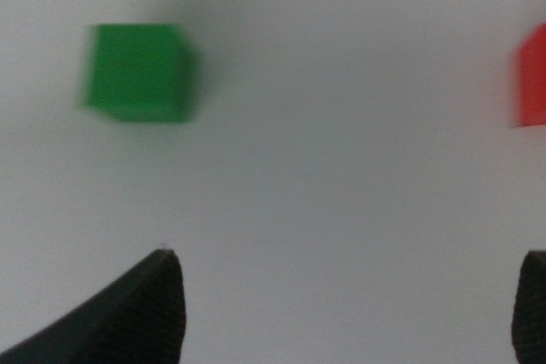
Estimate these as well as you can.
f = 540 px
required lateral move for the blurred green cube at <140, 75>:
left
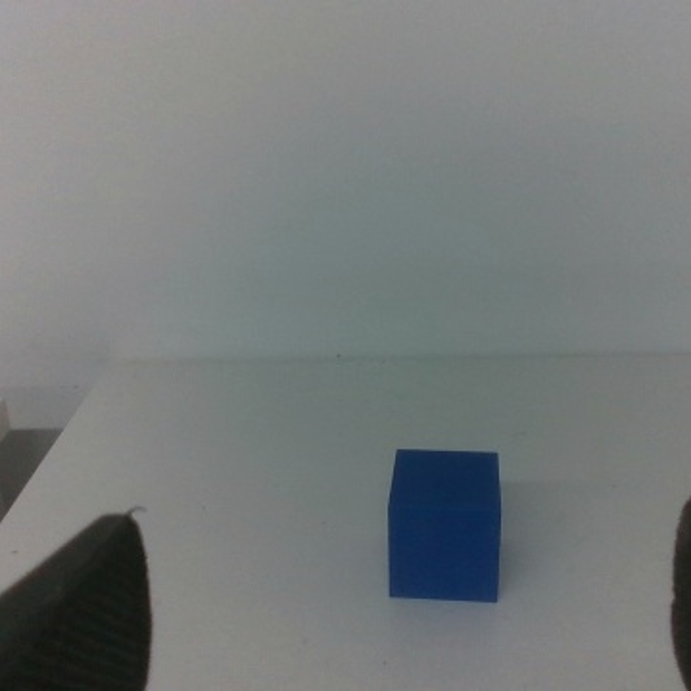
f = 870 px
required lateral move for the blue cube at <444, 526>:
right
